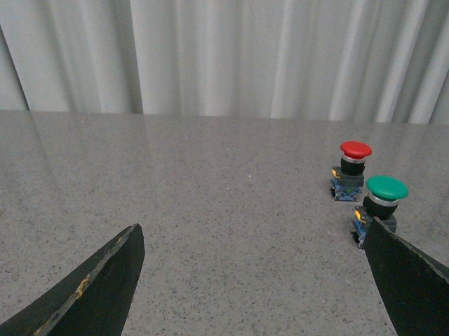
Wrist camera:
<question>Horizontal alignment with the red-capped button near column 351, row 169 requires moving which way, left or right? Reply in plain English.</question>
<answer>In this image, the red-capped button near column 351, row 169 sits on the gripper's right.</answer>
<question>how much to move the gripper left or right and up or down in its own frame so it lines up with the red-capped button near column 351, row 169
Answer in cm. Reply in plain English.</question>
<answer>In the gripper frame, pointing the fingers straight at the red-capped button near column 351, row 169 calls for a shift of 15.7 cm right and 10.9 cm down.</answer>
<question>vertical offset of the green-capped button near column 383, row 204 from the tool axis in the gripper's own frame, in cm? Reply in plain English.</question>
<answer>The up/down move of the end effector in its own frame that lines it up with the green-capped button near column 383, row 204 is 9.6 cm down.</answer>
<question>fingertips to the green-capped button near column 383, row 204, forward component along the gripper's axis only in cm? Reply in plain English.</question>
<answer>The forward distance from the fingertips along the gripper's axis to the green-capped button near column 383, row 204 is 14.4 cm.</answer>
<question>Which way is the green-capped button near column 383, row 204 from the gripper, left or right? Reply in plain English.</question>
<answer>The green-capped button near column 383, row 204 lies to the gripper's right.</answer>
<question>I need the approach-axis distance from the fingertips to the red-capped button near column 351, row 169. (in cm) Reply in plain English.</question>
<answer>Depth-wise, along the approach, the red-capped button near column 351, row 169 lies in front of the fingers by 23.7 cm.</answer>
